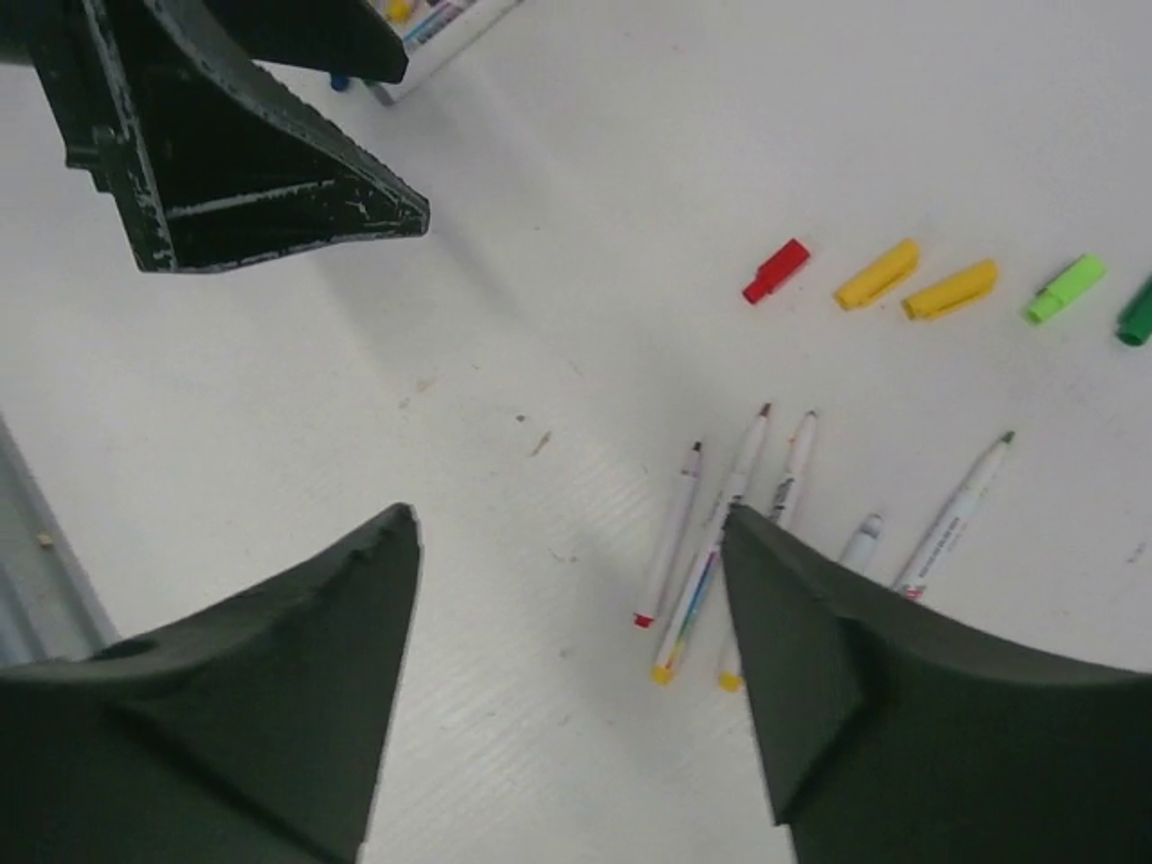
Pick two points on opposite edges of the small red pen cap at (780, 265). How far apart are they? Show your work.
Physical span ≈ 3.5 cm
Opposite edges: (747, 300), (801, 245)
Apparent span = sqrt((801 - 747)^2 + (300 - 245)^2) = 77 px
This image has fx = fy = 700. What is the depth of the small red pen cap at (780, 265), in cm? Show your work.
Depth = focal length * physical span / apparent span = 700 * 3.5 / 77 = 31.8 cm
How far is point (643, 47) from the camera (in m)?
0.364
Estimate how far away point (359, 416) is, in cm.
35.4
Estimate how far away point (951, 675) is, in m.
0.061
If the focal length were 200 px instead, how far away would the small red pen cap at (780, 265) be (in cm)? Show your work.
Depth = focal length * physical span / apparent span = 200 * 3.5 / 77 = 9.1 cm
